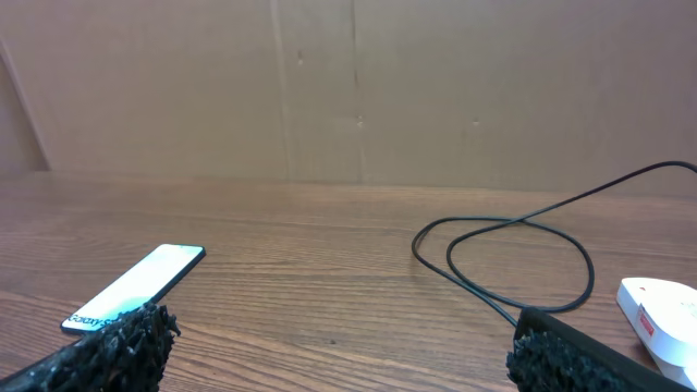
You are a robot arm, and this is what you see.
Along the gripper's pointing direction, how far is the fingertip plane from the white adapter? Round it. Use a full sentence.
Ignoring sideways offset, the white adapter is ahead of the fingertips along the tool axis by 12 cm.
Tell me how much farther the gripper must advance to line up with the phone. Round it. Use a full sentence.
Looking down the gripper's axis, the fingertips are behind the phone by 26 cm.
In the wrist cam view, is the white adapter up or down from where the gripper points, and by how much? Round it. Use a full sentence.
The up/down move of the end effector in its own frame that lines it up with the white adapter is 12 cm down.
to reach the white adapter do the jaws go right? Yes or no?
yes
Is the phone left or right of the gripper, and by how much? Round it. Use a full sentence.
The TCP must translate sideways to align with the phone, by 24 cm left.
